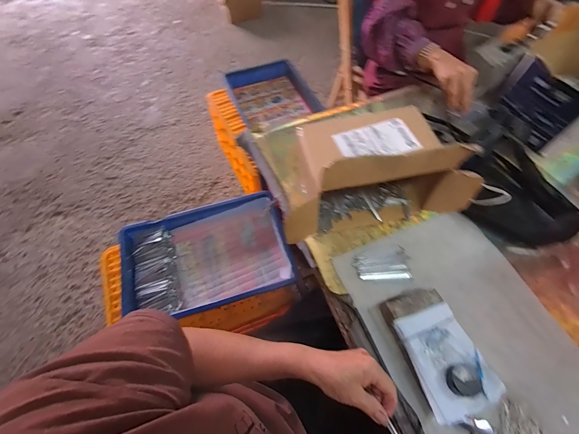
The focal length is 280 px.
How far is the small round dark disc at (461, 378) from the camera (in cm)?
38.5
